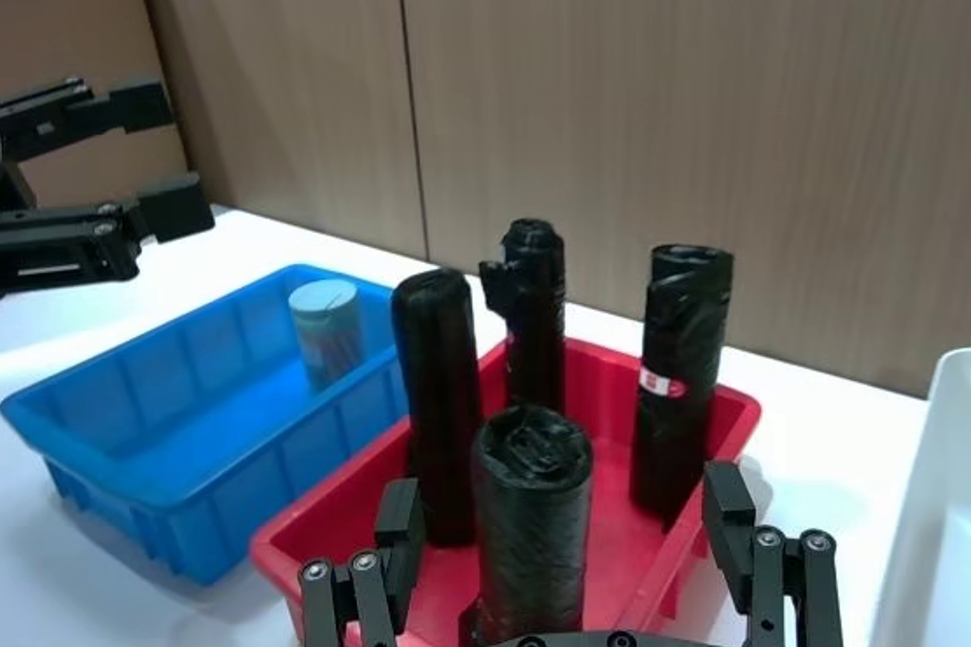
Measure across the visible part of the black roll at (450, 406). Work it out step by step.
Physical size ≈ 3.7 cm
Opposite edges: (411, 411), (480, 404)
Apparent size = √((480 − 411)² + (411 − 404)²) = 69 px
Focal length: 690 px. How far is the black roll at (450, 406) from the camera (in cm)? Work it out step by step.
Distance = focal length × physical size / apparent size = 690 × 3.7 / 69 = 37.0 cm
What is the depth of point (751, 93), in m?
0.50
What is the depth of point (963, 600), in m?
0.37
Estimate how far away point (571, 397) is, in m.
0.48
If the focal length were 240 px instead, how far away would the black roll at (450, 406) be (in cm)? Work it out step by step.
Distance = focal length × physical size / apparent size = 240 × 3.7 / 69 = 12.9 cm
